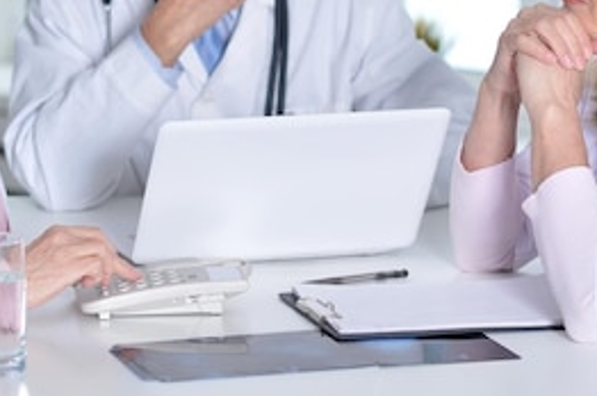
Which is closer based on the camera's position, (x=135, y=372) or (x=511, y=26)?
(x=135, y=372)

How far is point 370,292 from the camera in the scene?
12.9 feet

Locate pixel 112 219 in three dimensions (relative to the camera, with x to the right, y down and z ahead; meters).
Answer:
(-0.23, 0.03, 4.51)

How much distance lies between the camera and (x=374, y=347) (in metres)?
3.61

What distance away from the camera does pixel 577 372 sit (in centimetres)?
349

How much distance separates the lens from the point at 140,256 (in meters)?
4.10

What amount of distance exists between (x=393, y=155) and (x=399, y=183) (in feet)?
0.19

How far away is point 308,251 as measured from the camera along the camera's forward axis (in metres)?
4.21

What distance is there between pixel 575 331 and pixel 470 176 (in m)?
0.56

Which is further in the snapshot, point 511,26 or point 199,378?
point 511,26

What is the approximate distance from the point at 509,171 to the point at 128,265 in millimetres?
535

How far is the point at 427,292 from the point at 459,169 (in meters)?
0.32

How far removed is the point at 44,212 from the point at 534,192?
3.09 feet

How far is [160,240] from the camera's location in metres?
4.09

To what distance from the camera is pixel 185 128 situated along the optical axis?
12.8 ft

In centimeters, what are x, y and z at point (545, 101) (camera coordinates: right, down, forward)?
(27, -11, 396)

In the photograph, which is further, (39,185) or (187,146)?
(39,185)

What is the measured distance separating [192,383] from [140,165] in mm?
1377

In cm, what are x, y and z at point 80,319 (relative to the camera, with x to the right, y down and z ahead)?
(-23, 13, 378)

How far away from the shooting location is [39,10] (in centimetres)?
494

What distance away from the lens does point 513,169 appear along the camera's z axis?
13.9ft
